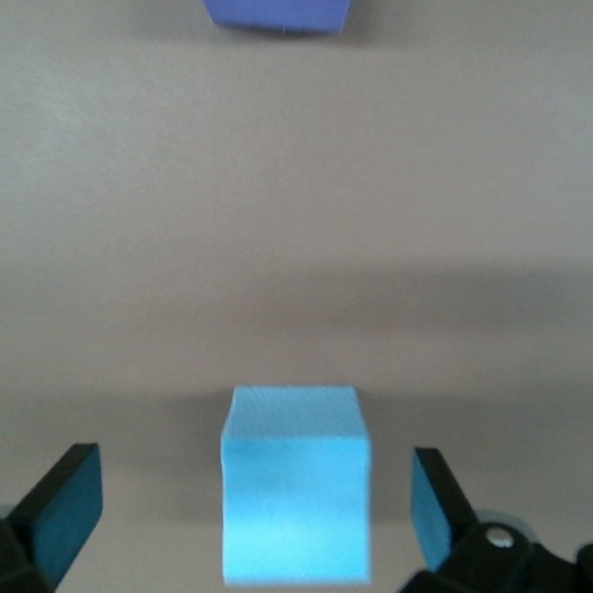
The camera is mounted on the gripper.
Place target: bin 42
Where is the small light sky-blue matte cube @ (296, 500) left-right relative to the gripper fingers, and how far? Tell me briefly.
Maybe 1 cm right.

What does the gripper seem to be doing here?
It seems to be lining up to grasp the light blue block.

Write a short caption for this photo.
A light blue block sits between the open jaws of a gripper on a plain grey surface.

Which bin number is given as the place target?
Bin 42

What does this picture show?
It shows a grey surface with a light blue block near the bottom between two dark gripper fingers with blue pads, and part of a darker blue-purple object at the top edge.

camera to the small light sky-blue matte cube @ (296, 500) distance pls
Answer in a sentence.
The depth is 21 cm.

